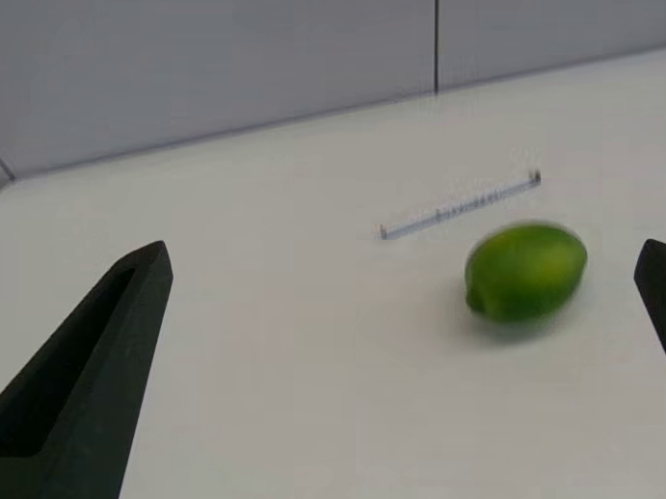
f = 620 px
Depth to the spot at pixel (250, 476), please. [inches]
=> 15.7
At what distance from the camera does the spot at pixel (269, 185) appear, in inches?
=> 21.8
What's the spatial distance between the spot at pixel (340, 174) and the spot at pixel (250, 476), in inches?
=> 10.5
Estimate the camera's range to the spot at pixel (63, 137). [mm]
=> 562
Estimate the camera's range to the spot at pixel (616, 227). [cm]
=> 47.7
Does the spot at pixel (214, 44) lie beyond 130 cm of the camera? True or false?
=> false
